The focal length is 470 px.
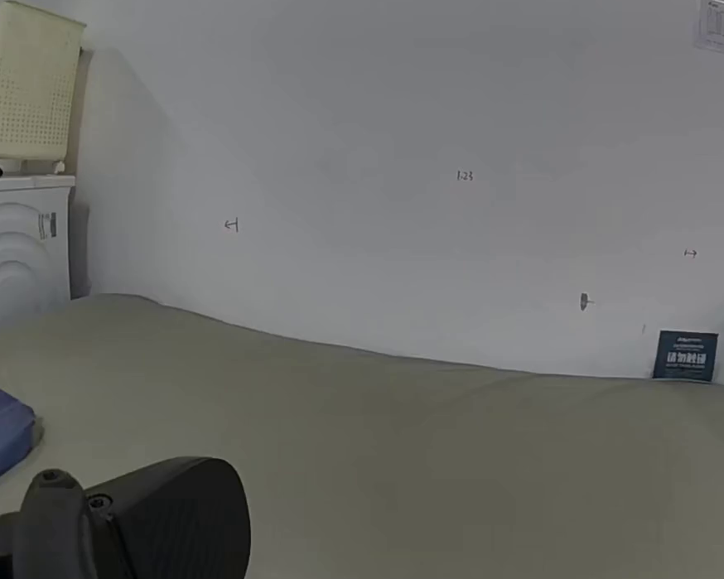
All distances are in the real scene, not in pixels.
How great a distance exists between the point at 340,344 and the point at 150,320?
1.753ft

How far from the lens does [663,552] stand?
0.448m

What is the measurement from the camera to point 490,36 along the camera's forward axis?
1018 millimetres

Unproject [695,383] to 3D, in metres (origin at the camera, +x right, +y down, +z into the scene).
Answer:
(0.830, 0.273, 0.980)

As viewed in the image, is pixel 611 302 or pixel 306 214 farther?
pixel 306 214

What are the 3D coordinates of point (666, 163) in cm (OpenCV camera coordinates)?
(73.3, -30.6, 94.7)

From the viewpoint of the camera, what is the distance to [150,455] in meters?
0.664

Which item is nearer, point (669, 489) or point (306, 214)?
point (669, 489)

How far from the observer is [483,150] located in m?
1.078

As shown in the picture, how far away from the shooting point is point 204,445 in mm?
715

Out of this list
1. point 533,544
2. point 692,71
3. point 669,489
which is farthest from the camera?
point 692,71

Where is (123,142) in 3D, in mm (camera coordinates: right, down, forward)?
(-804, -435, 1400)

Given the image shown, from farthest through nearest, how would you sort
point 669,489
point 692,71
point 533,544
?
point 692,71, point 669,489, point 533,544

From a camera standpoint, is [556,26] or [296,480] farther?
[556,26]

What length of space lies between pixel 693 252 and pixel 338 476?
3.221 feet

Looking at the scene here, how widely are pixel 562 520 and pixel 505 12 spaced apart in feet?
3.635

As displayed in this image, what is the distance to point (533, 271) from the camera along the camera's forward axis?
43.19 inches

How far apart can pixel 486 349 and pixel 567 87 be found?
69.5 centimetres

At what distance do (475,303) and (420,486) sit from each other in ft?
1.979

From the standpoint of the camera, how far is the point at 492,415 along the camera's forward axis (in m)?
0.867

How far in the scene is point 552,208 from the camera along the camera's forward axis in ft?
3.461

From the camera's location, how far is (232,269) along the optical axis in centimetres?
134.0

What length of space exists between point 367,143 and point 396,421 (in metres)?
0.684
